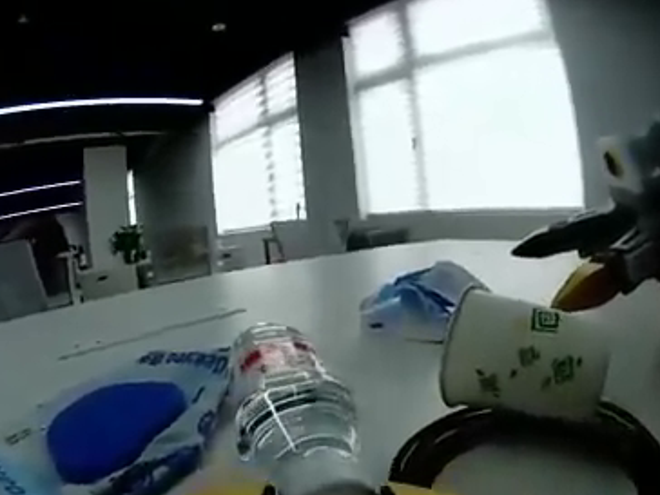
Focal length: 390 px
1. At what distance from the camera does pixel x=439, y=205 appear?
265 cm
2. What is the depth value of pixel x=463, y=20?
231 cm
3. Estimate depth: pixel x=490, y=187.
235 cm
